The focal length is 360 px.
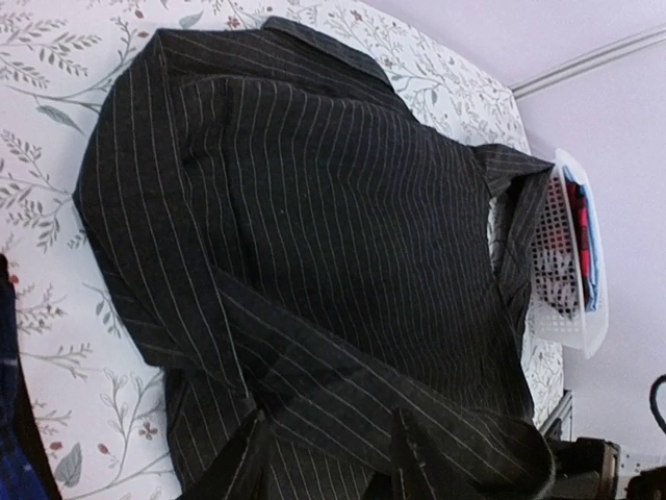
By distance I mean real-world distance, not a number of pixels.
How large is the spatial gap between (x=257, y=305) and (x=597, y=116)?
2.659ft

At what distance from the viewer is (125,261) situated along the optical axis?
0.548 feet

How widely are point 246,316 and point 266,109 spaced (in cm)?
14.5

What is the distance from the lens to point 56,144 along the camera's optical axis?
0.176 metres

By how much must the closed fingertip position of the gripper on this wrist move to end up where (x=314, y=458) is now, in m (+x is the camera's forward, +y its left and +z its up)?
(0.136, 0.011, -0.105)

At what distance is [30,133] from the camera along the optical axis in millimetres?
165

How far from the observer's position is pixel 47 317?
16.1 centimetres

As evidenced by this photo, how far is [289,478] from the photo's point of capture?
0.219 metres

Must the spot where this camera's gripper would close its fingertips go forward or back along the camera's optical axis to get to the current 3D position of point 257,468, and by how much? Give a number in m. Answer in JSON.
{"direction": "back", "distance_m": 0.017}

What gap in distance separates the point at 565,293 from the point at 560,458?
1.114 ft

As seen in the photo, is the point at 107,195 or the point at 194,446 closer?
the point at 107,195

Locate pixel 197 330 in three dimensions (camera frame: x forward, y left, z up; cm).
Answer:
(16.9, 6.7, -4.3)

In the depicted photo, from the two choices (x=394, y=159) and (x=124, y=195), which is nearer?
(x=124, y=195)

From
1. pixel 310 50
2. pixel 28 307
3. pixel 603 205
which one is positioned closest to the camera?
pixel 28 307

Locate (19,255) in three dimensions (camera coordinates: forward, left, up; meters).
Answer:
(0.155, 0.185, -0.006)

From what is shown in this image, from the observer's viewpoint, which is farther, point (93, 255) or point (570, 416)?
point (570, 416)

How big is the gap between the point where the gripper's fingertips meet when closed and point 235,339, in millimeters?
102

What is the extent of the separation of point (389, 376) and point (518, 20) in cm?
61.7

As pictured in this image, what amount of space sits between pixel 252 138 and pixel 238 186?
0.128 feet

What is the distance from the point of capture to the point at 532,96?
71.1 cm

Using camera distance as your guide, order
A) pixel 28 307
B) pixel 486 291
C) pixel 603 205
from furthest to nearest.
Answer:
pixel 603 205, pixel 486 291, pixel 28 307

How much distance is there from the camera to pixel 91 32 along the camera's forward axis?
0.634 ft

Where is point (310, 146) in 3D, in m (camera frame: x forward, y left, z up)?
(0.278, 0.015, 0.079)

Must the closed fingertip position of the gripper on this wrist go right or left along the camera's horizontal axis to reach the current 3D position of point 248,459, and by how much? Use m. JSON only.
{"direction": "left", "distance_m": 0.019}

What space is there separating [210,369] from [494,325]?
395mm

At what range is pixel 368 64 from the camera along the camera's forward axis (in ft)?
1.140

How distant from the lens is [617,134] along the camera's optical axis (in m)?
0.560
